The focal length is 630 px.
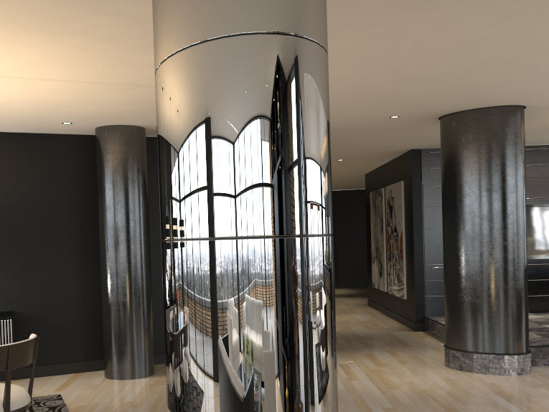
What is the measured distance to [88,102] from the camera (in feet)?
18.6

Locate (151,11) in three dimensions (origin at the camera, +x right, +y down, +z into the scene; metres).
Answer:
(-0.68, -1.06, 3.53)

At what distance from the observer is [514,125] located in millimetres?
6571

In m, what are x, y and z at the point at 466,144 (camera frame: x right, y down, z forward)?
(1.99, -0.63, 6.73)

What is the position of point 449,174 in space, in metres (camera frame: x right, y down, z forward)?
(1.87, -0.33, 6.90)

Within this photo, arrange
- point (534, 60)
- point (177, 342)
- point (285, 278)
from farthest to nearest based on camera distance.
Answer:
point (534, 60)
point (177, 342)
point (285, 278)

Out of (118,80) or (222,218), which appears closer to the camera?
(222,218)

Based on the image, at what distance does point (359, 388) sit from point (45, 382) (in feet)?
11.0

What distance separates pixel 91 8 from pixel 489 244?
4.67m

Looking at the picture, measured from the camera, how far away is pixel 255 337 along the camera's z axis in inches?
72.5

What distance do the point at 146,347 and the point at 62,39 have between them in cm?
385

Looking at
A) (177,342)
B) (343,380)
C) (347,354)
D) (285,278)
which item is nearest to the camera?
(285,278)

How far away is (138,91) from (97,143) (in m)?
1.76

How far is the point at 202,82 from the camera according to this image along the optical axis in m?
1.94

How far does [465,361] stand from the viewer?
6659 millimetres

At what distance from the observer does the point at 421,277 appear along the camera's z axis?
375 inches

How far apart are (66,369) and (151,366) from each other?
1.02 meters

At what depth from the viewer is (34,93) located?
526cm

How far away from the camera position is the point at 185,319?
1992mm

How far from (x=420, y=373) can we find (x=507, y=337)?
3.13 feet

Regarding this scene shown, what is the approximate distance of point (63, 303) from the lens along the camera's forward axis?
7.06m

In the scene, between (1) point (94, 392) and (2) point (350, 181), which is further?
(2) point (350, 181)

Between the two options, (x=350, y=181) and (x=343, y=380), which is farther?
(x=350, y=181)
